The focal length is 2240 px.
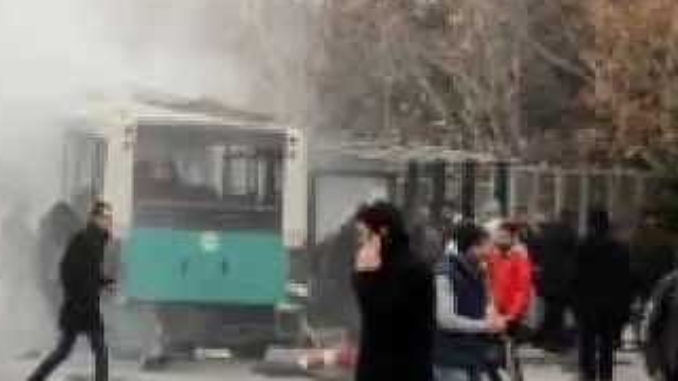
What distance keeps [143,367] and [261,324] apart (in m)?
1.89

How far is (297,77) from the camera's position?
58.2m

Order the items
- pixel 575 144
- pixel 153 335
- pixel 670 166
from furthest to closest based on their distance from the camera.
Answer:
pixel 575 144 → pixel 670 166 → pixel 153 335

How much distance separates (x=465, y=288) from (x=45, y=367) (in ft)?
20.6

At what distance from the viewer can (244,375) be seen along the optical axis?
22.7 meters

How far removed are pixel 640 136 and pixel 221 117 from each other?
17241 mm

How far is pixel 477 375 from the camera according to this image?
43.1 ft

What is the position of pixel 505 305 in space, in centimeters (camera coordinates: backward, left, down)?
(-1966, -145, 101)

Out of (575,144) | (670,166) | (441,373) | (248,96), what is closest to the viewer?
(441,373)

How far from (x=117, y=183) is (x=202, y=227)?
1.05 metres

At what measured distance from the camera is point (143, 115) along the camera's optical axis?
24.8 meters

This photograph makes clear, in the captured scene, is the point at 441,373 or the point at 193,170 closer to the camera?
the point at 441,373

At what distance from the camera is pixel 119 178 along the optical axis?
24.5m

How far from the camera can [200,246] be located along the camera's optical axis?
960 inches

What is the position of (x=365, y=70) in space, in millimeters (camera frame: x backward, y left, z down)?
(-58198, -684, -3107)

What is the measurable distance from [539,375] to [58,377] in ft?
17.2

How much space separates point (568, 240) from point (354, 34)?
111ft

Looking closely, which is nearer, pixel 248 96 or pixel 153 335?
pixel 153 335

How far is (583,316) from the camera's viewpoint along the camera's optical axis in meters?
22.4

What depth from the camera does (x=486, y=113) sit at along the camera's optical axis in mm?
53560

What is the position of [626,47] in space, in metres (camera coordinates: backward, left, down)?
(-41.56, -5.27, -2.63)

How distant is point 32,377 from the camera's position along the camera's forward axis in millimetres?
18356

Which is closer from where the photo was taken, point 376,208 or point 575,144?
point 376,208
